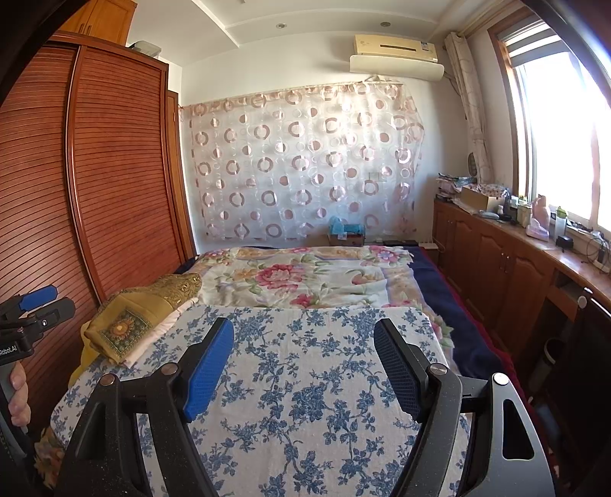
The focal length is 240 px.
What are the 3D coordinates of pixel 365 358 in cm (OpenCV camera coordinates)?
(10.4, 17.1, 37.9)

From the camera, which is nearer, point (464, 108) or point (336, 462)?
point (336, 462)

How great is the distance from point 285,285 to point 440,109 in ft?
6.754

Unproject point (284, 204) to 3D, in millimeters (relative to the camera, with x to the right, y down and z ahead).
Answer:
(-187, -494, 2105)

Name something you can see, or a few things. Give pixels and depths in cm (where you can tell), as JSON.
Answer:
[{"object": "folded golden patterned cloth", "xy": [129, 325]}, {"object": "pink-flowered quilt", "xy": [305, 275], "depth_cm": 124.4}]

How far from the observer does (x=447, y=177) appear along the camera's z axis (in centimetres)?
171.0

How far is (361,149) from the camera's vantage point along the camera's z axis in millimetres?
1847

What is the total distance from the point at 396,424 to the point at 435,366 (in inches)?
10.67

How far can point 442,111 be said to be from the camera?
5.248 feet

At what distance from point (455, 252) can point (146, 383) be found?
200.7cm

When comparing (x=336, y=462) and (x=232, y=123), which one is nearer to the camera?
(x=336, y=462)

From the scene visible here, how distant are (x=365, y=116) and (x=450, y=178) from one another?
89.7cm

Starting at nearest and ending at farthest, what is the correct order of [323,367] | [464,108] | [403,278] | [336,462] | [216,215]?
[336,462] → [323,367] → [403,278] → [464,108] → [216,215]

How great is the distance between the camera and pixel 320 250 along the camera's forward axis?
1497mm

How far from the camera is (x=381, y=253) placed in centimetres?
140.9

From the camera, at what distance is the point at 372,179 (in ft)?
6.345

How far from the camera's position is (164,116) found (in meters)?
1.012

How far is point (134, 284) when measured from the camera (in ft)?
2.977
